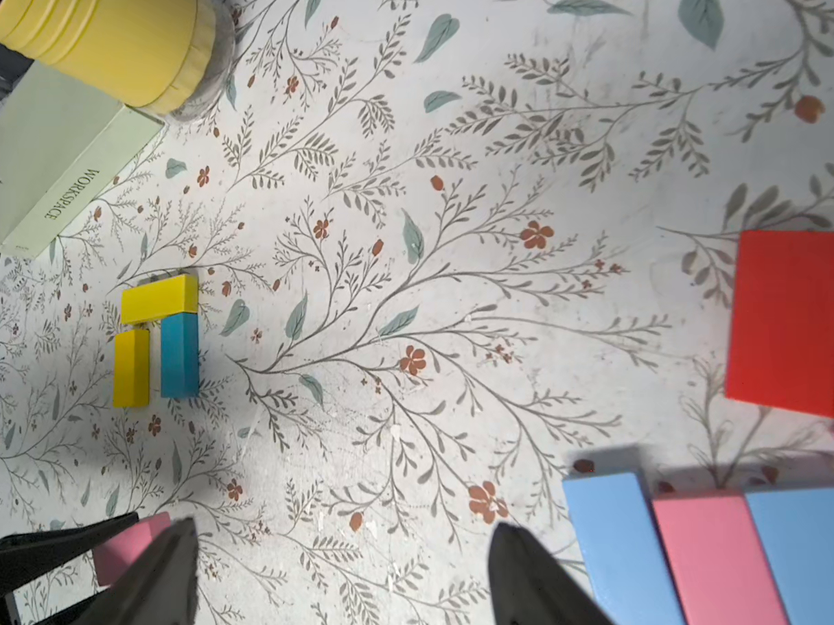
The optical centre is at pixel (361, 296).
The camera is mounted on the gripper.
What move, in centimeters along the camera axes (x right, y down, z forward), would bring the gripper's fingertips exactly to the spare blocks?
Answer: (15.6, -3.9, 6.9)
